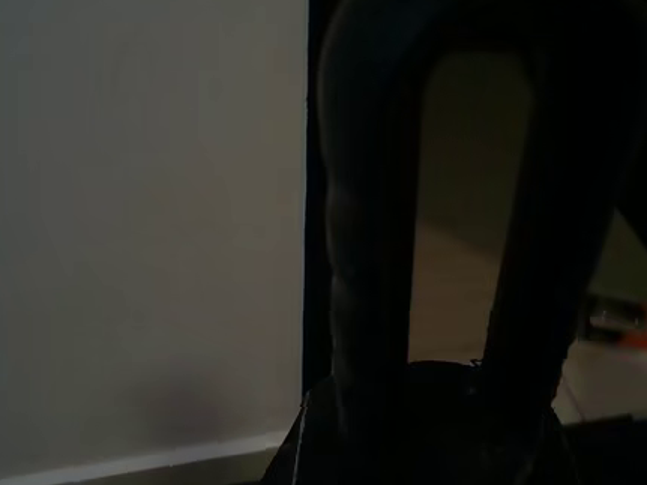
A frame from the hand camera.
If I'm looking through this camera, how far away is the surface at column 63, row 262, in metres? ~0.49 m.
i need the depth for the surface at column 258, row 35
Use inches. ~16 in.
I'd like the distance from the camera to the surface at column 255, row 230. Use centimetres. ~50 cm.
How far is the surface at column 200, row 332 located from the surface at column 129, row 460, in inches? ~10 in.
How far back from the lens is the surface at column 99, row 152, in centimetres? ~43 cm.
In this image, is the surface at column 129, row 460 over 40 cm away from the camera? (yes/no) Yes.
